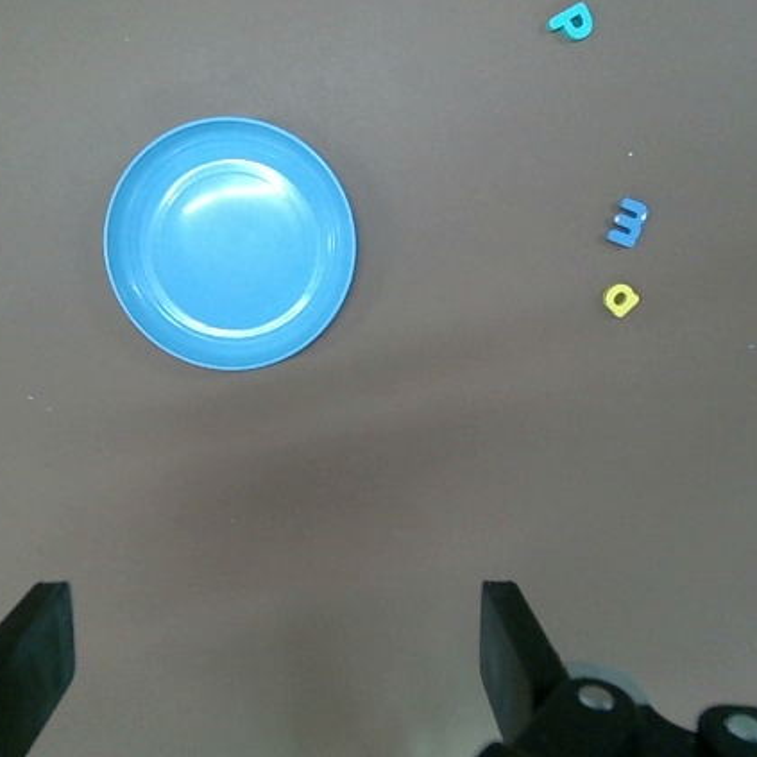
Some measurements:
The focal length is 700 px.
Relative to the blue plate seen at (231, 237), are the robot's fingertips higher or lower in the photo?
lower
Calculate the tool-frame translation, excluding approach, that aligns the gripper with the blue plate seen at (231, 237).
6.4 centimeters to the left / 10.6 centimeters up
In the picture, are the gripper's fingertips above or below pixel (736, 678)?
above
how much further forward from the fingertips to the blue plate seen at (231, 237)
approx. 40.8 centimeters
